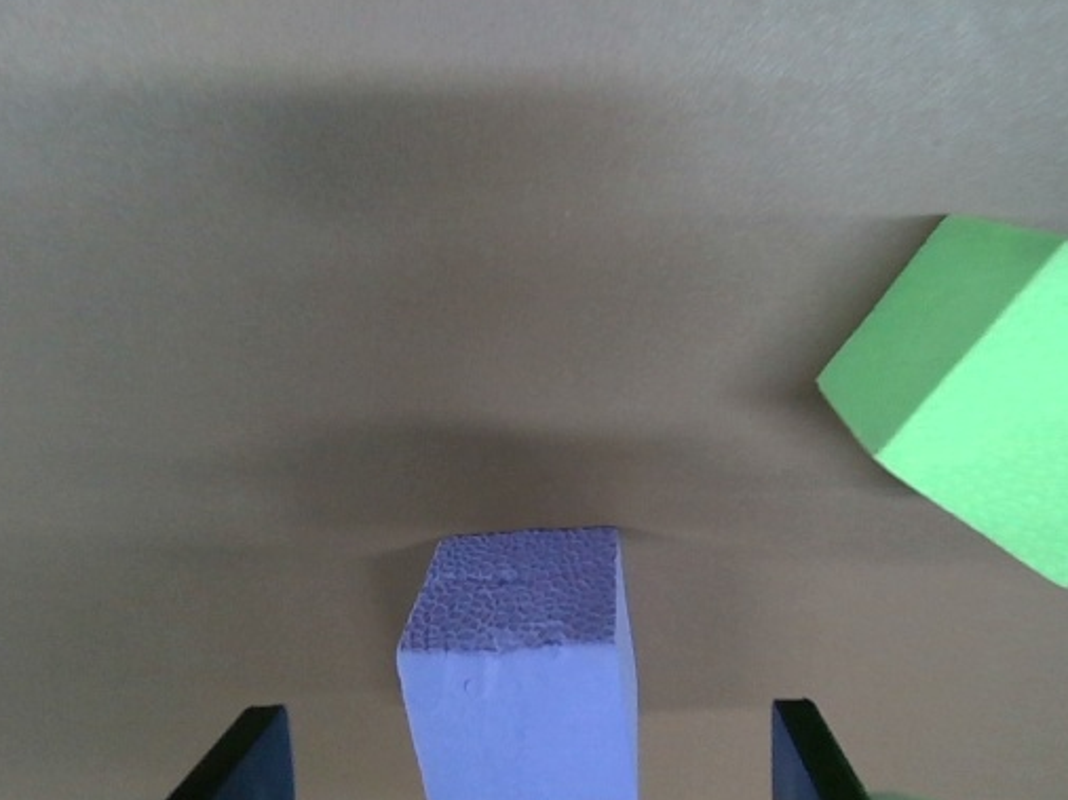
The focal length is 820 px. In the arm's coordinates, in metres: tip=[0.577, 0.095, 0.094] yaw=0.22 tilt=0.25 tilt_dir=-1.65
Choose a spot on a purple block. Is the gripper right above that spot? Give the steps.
Purple block: pixel (524, 676)
Going straight down, the gripper lands at: (572, 496)
Error right in the image ≈ -0.008 m
Error up in the image ≈ -0.022 m
Image right, in the arm's axes = (cos(yaw), sin(yaw)) = (cos(0.22), sin(0.22)) = (0.976, 0.218)
Image up, in the arm's axes = (-sin(yaw), cos(yaw)) = (-0.218, 0.976)
Move = error right × image right + error up × image up = -0.008 × (0.976, 0.218) + (-0.022) × (-0.218, 0.976) = (-0.003, -0.023) m
New position = tip + move = (0.577, 0.095) + (-0.003, -0.023) = (0.574, 0.072) m
Distance to move = √((-0.003)² + (-0.023)²) = 0.023 m
Lined up (within 0.02 m)? 0.023 ≥ 0.02, so no
